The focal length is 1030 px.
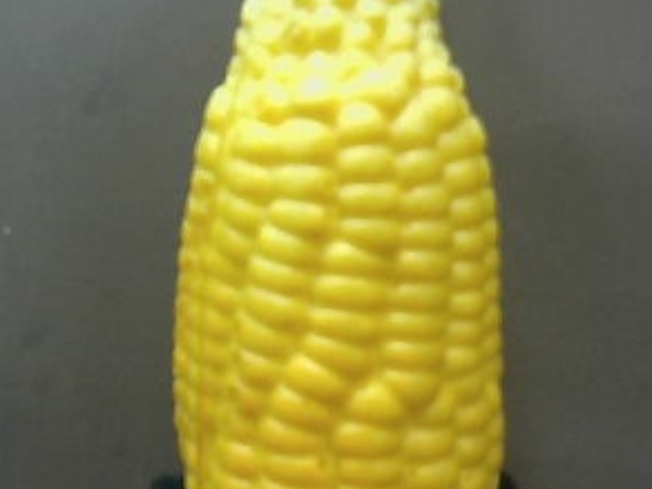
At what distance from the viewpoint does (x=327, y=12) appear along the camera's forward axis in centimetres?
12.2

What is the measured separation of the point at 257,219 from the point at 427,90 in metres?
0.025

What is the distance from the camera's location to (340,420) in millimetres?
126

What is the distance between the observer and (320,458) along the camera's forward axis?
127 millimetres

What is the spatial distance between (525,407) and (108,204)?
7.5 centimetres

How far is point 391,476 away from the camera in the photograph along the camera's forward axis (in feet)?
0.417

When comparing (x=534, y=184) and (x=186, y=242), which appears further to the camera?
(x=534, y=184)

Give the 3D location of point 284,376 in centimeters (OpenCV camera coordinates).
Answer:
(-0.5, 1.6, 12.6)

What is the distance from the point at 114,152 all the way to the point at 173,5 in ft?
0.087

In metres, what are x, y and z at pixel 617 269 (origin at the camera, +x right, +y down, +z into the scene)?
(0.044, 0.004, 0.162)

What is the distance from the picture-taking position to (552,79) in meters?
0.156

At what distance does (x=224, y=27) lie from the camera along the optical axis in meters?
0.162

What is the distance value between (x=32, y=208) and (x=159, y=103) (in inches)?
1.16

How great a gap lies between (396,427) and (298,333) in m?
0.016

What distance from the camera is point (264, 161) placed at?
121mm

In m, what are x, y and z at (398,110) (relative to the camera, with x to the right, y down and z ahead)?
(0.008, -0.016, 0.120)

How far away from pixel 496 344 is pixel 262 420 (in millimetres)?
31

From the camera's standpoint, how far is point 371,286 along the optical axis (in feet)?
0.402

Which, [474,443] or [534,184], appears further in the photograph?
[534,184]

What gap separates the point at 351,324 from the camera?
123 millimetres

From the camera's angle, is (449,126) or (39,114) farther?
(39,114)
